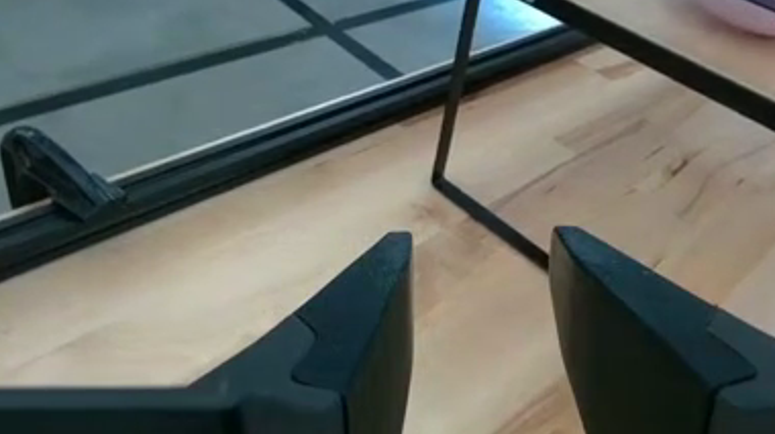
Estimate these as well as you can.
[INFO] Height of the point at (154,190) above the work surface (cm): 1.5
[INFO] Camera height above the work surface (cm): 26.6
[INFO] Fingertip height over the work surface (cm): 18.8
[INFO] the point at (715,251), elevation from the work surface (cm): 0.0
